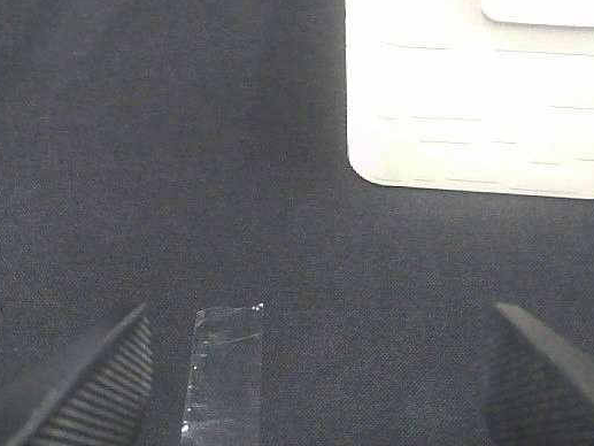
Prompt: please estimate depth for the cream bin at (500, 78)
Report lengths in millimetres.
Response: 326 millimetres

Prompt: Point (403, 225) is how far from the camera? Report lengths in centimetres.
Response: 41.8 centimetres

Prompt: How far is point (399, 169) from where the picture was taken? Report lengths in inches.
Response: 16.4 inches

